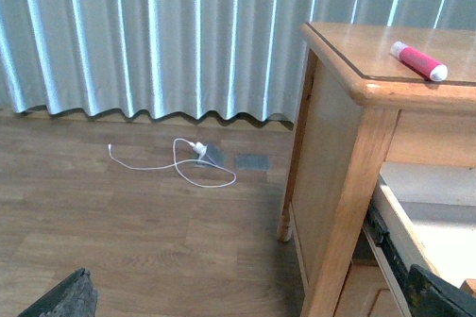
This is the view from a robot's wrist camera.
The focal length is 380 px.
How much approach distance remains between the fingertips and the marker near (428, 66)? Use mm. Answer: approx. 302 millimetres
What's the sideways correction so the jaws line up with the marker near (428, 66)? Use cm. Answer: right: 20.3 centimetres
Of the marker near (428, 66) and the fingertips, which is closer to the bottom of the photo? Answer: the fingertips
